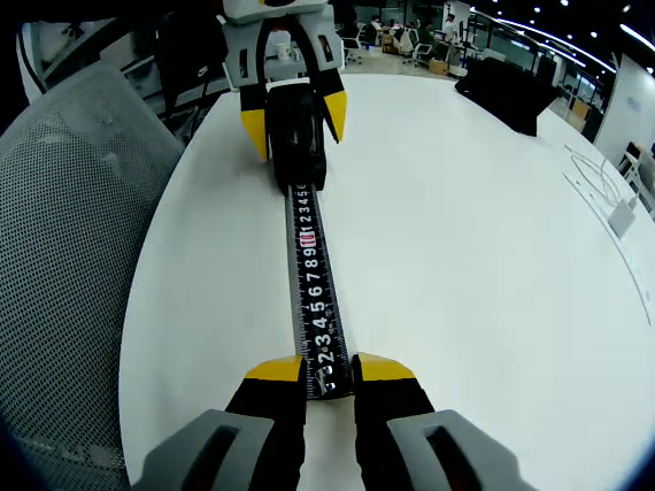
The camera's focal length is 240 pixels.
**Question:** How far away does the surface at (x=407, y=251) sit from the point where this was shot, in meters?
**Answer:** 0.172 m

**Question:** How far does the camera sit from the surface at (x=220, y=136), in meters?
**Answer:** 0.301 m

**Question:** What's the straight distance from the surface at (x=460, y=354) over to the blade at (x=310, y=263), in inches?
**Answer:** 4.4 in

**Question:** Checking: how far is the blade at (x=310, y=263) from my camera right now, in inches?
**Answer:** 6.1 in

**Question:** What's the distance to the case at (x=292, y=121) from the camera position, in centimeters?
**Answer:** 16.8 cm

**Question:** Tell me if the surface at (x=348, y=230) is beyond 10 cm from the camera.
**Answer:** yes

